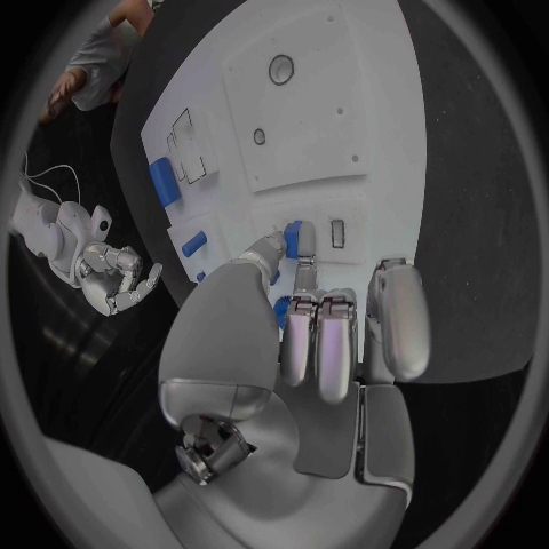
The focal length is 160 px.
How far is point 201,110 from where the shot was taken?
0.12m

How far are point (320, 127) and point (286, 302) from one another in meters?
0.16

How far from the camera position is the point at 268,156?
123mm

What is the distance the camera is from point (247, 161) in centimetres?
13.3

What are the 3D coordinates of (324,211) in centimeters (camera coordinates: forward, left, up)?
(12.7, -4.0, 4.3)

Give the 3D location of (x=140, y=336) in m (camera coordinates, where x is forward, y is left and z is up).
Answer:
(0.751, 0.887, -0.325)

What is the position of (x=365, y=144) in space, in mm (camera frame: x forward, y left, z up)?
(88, -63, 75)

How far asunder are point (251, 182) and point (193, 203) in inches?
4.45

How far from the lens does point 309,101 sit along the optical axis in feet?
0.29

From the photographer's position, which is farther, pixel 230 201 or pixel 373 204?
pixel 230 201

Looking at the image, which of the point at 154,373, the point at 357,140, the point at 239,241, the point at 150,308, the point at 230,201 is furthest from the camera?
the point at 150,308

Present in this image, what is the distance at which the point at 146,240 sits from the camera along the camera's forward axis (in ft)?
1.17

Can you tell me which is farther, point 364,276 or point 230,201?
point 230,201

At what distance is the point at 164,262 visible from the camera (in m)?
0.36

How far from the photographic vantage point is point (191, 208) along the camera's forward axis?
209mm

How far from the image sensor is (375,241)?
126 millimetres

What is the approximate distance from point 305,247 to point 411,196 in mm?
96

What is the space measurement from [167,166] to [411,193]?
0.942 ft

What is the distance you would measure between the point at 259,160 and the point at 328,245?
0.09 m

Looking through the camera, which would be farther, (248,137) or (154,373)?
(154,373)

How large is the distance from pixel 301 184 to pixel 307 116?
1.91 inches

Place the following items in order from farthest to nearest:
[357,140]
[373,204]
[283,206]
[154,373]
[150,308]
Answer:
1. [150,308]
2. [154,373]
3. [283,206]
4. [373,204]
5. [357,140]

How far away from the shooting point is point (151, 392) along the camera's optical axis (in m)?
0.64
